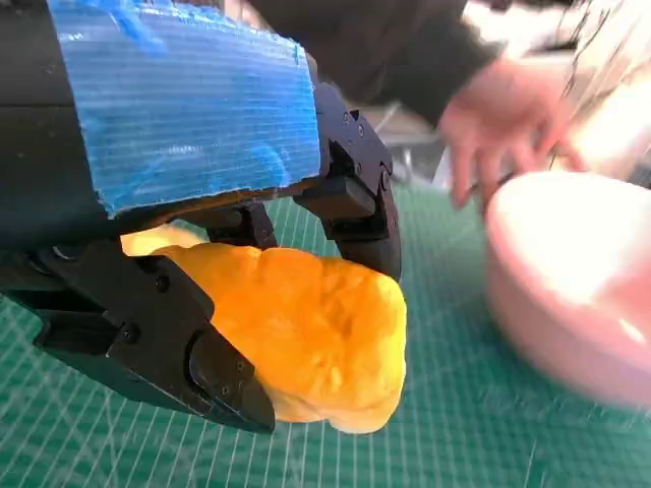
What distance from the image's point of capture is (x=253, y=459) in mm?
213

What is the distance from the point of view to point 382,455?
0.743 feet

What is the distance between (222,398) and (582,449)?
0.859 ft

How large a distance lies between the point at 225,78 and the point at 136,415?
0.215 meters

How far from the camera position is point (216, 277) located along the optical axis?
0.401 ft

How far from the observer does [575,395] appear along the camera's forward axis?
0.910 feet

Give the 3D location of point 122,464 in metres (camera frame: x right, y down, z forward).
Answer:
(-0.102, 0.111, 0.200)

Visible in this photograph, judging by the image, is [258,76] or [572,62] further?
[572,62]

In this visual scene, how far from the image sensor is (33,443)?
201 mm

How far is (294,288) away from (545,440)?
0.225 m

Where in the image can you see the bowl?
(570, 295)

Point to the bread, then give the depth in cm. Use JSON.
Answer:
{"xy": [306, 347], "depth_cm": 11.2}

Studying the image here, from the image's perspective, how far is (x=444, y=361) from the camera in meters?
0.284

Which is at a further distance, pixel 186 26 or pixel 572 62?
pixel 572 62

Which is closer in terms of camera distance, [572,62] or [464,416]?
[464,416]

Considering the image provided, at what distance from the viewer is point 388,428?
238 millimetres

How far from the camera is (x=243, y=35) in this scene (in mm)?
66

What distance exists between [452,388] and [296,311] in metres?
0.193

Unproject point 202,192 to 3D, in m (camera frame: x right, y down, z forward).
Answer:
(-0.019, -0.008, 0.062)
